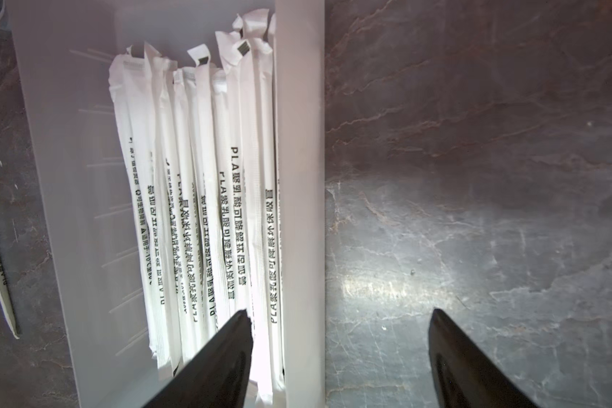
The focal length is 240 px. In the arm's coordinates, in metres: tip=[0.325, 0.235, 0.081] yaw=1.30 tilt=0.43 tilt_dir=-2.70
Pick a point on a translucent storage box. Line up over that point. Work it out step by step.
Translucent storage box: pixel (78, 18)
Where the gripper would land: (368, 255)
Error right in the image: about -0.200 m
Error up in the image: about 0.147 m
Image right, in the arm's axes = (cos(yaw), sin(yaw)) = (cos(1.30), sin(1.30)) = (0.267, 0.964)
Image up, in the arm's axes = (-sin(yaw), cos(yaw)) = (-0.964, 0.267)
Move = error right * image right + error up * image up = -0.200 * (0.267, 0.964) + 0.147 * (-0.964, 0.267) = (-0.195, -0.154) m
Goal = tip + move = (0.325, 0.235) + (-0.195, -0.154) = (0.130, 0.081) m
Length of the move = sqrt((-0.195)^2 + (-0.154)^2) = 0.248 m
Lined up before the move (within 0.02 m)? 0.248 >= 0.02, so no
